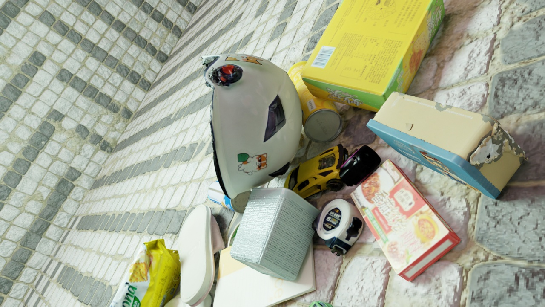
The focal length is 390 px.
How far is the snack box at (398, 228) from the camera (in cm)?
48.5
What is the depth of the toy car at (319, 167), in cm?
65.2
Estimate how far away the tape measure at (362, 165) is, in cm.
56.3
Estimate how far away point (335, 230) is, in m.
0.533
